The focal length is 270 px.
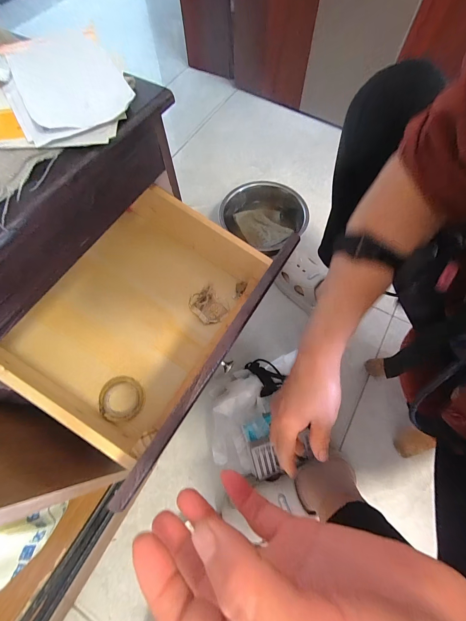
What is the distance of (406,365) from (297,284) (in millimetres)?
308

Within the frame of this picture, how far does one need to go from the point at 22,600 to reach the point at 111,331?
399 mm

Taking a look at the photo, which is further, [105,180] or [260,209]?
[260,209]

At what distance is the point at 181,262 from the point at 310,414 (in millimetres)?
334

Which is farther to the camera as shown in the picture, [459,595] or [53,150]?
[53,150]

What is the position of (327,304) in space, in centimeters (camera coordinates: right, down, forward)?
(9.5, -0.5, 27.4)

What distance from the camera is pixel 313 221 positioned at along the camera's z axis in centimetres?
75.2

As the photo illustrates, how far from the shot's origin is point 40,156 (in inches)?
10.25

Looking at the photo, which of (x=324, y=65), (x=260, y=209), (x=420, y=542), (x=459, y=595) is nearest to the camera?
(x=459, y=595)

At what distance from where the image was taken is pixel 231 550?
0.091 meters

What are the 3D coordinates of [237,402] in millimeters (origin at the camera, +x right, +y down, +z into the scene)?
(8, 178, 524)

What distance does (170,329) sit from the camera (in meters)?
0.440

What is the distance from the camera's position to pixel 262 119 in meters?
0.863

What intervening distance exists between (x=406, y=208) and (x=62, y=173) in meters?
0.315

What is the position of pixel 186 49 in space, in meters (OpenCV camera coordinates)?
(-0.186, -1.043, 1.127)

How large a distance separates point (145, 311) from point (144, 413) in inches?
6.17

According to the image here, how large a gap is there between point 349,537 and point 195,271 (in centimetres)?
41.7

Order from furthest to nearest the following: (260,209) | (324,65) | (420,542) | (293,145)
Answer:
(324,65) → (293,145) → (260,209) → (420,542)

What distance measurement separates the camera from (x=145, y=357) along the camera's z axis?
1.398 feet

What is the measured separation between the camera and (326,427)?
27.0 cm

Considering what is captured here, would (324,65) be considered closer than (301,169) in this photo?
No

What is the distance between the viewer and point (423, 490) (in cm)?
51.2

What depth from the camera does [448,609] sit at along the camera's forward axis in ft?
0.296
